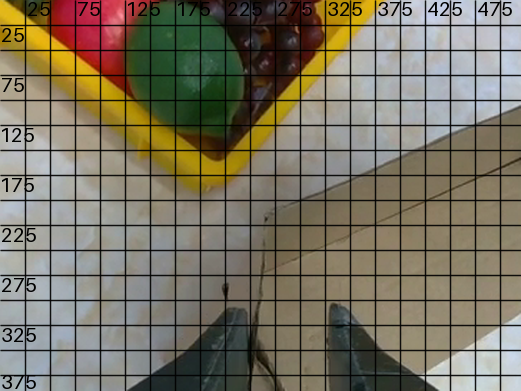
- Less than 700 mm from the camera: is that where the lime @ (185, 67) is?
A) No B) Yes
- B
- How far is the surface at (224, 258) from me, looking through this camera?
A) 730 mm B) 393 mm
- B
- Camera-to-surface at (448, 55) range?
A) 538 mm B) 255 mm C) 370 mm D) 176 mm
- A
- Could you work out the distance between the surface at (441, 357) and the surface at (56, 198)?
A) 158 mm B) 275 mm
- B
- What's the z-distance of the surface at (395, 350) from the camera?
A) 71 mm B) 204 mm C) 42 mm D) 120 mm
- B
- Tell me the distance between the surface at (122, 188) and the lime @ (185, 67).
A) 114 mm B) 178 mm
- A
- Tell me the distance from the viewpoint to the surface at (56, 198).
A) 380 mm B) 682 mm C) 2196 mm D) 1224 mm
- A
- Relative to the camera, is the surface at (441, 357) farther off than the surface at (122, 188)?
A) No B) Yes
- A
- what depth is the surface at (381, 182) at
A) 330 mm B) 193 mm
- B
